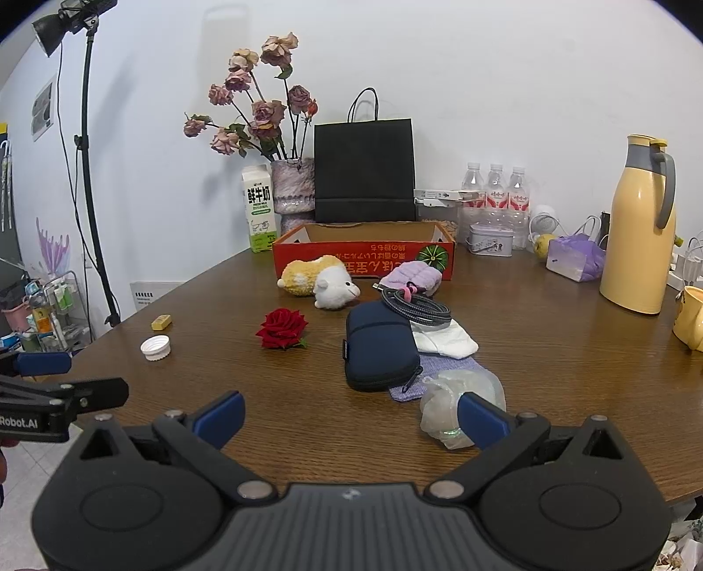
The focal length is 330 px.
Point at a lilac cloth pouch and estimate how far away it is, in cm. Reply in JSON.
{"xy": [416, 272], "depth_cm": 47.7}
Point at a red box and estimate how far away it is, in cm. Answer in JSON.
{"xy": [369, 248], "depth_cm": 55.6}
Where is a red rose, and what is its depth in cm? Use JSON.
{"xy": [284, 326], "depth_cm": 37.1}
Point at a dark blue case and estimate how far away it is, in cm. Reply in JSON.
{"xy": [382, 355], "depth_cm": 30.2}
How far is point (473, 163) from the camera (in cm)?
73.6
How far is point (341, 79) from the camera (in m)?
0.74
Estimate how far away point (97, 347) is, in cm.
39.3
